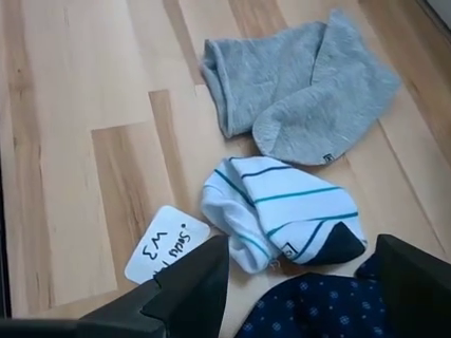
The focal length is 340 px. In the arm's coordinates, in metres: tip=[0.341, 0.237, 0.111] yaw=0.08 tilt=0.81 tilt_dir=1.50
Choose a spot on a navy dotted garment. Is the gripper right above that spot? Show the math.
Navy dotted garment: at (317, 323)
Going straight down, the gripper lands at: (257, 298)
Gap right in the picture ~ 0.031 m
Gap up in the picture ~ -0.016 m
Picture right, in the arm's axes = (cos(yaw), sin(yaw)) = (cos(0.08), sin(0.08)) = (0.997, 0.080)
Picture up, in the arm's axes = (-sin(yaw), cos(yaw)) = (-0.080, 0.997)
Move = gap right * picture right + gap up * picture up = 0.031 * (0.997, 0.080) + (-0.016) * (-0.080, 0.997) = (0.032, -0.013) m
Goal = tip + move = (0.341, 0.237) + (0.032, -0.013) = (0.373, 0.224) m
Length of the move = sqrt(0.032**2 + (-0.013)**2) = 0.035 m
Lined up (within 0.02 m)? 0.035 >= 0.02, so no
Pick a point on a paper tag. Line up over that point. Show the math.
Paper tag: at (168, 245)
Going straight down, the gripper lands at: (257, 298)
Gap right in the picture ~ -0.056 m
Gap up in the picture ~ 0.030 m
Picture right, in the arm's axes = (cos(yaw), sin(yaw)) = (cos(0.08), sin(0.08)) = (0.997, 0.080)
Picture up, in the arm's axes = (-sin(yaw), cos(yaw)) = (-0.080, 0.997)
Move = gap right * picture right + gap up * picture up = -0.056 * (0.997, 0.080) + 0.030 * (-0.080, 0.997) = (-0.058, 0.025) m
Goal = tip + move = (0.341, 0.237) + (-0.058, 0.025) = (0.283, 0.262) m
Length of the move = sqrt((-0.058)**2 + 0.025**2) = 0.063 m
Lined up already (within 0.02 m)? 0.063 >= 0.02, so no
